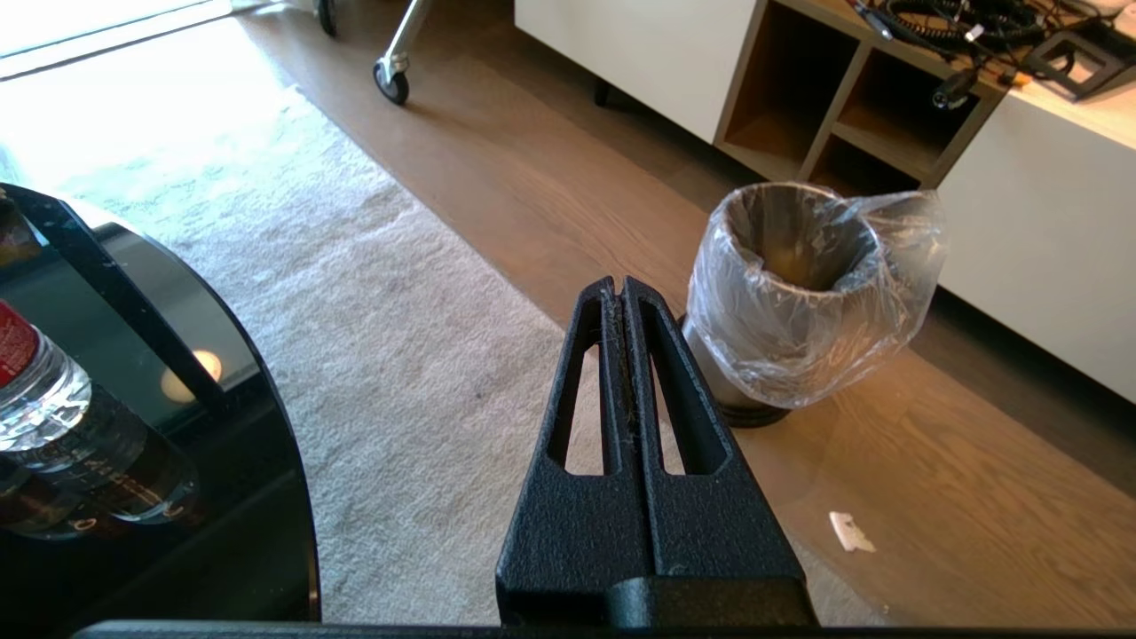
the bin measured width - 0.277 m
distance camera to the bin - 0.644 m
